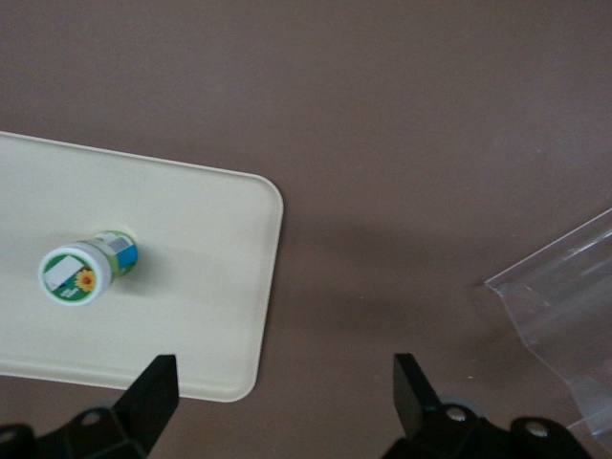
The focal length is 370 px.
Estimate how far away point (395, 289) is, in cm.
42.4
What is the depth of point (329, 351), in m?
0.435
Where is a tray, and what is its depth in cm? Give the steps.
Position in the image: (191, 287)
Edges: (115, 388), (143, 157)
Apparent size = sqrt((143 - 115)**2 + (388 - 157)**2) = 233 px
Actual size ~ 26.7 cm
Depth = focal length * actual size / apparent size = 370 * 26.7 / 233 = 42.4 cm
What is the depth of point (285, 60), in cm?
37.0
